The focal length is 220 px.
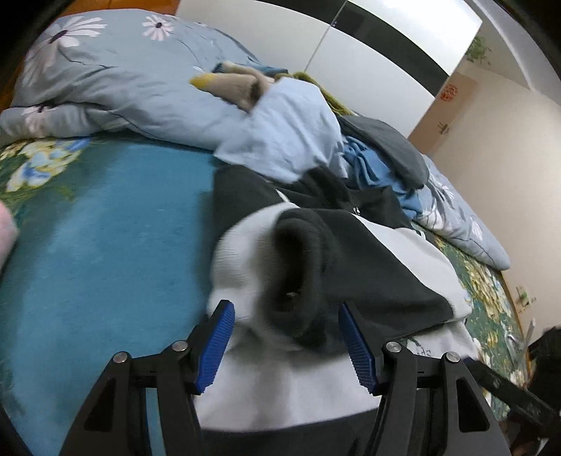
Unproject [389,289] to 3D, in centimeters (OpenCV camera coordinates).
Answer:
(9.8, 4.1, 18.1)

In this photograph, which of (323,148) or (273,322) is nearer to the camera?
(273,322)

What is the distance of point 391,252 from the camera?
225 millimetres

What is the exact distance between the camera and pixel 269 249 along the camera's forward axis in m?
0.152

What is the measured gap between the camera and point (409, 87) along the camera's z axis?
3.754ft

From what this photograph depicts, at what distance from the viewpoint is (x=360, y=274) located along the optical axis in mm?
182

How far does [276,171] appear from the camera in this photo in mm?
283

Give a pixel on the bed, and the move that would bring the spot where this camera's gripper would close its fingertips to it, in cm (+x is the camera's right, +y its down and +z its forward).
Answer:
[105, 253], offset (-16.3, -2.8, 1.6)

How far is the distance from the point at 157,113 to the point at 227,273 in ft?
0.893

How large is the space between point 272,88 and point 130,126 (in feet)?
0.803

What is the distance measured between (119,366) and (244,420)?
9.5 cm

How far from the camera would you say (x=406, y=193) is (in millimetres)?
370

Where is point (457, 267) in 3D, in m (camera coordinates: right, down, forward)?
(0.434, 0.055, 0.408)

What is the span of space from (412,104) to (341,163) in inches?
66.92

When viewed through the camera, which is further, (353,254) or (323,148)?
(323,148)

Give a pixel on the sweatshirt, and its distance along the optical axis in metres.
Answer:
(379, 281), 0.184 metres

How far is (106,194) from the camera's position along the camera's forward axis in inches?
7.08

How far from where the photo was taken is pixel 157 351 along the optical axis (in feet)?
0.408

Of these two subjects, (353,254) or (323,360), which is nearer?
(323,360)
